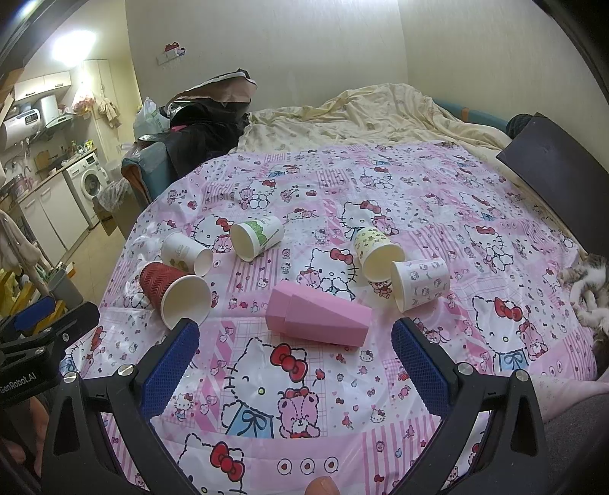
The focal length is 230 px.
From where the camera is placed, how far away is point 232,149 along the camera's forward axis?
3.284ft

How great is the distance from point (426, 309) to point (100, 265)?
203.7cm

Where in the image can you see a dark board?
[551,152]

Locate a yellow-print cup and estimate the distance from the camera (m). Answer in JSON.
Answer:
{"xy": [377, 249], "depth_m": 0.313}

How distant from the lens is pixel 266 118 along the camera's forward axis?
54.00 inches

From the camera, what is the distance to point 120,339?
0.910ft

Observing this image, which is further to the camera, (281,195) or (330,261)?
(281,195)

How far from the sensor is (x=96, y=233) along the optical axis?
6.040 ft

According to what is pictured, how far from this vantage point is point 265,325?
0.312 meters

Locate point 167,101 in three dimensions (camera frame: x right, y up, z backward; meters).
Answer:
(-0.937, 1.116, -1.267)

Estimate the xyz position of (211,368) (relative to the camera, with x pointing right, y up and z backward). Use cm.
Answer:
(-10.5, -14.5, -25.8)

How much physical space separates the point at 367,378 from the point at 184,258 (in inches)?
12.92

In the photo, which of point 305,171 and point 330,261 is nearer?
point 330,261

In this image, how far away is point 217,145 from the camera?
1.074 metres

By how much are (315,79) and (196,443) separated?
1.814 metres

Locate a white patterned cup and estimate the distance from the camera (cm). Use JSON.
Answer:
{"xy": [418, 281], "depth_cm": 25.8}

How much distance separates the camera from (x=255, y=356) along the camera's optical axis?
0.270 meters

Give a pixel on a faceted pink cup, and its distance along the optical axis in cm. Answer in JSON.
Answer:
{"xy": [318, 318], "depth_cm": 25.5}

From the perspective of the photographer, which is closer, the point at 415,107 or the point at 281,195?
the point at 281,195

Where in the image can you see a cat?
[588,290]

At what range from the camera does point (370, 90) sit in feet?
3.992

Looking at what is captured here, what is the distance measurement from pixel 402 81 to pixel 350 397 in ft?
6.298
